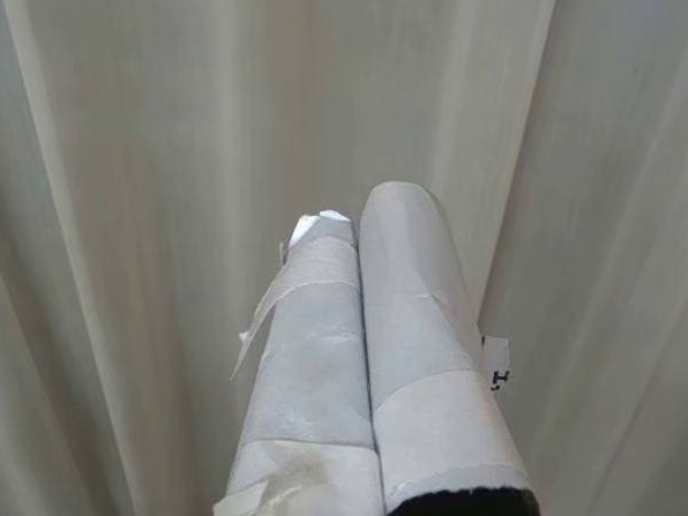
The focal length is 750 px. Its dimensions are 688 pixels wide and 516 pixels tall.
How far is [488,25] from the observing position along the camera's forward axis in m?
0.580

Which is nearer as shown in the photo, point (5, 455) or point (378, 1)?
point (378, 1)

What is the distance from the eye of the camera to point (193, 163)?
0.655 m

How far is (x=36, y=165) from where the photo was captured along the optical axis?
68.1 cm

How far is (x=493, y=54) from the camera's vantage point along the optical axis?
590mm

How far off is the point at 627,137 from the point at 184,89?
0.384 metres

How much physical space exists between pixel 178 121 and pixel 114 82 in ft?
0.201

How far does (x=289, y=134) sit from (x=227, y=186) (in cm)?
7.8

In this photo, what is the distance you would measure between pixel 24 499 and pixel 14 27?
0.648 metres

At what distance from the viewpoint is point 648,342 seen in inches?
29.12

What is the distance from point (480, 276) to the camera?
28.03 inches

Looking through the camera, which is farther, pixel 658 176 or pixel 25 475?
pixel 25 475

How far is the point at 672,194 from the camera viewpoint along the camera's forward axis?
2.178ft

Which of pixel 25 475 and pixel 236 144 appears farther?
pixel 25 475

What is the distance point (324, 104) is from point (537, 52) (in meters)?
0.173

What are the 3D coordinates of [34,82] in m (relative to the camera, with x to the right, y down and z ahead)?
(-0.244, -0.138, 0.574)

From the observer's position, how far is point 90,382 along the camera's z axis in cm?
85.5

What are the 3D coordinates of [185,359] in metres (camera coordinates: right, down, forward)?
(-0.176, 0.112, 0.812)

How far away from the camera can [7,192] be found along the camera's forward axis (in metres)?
0.702

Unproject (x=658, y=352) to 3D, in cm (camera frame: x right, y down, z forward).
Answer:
(30.3, 9.2, 73.7)

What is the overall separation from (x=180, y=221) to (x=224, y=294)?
90mm
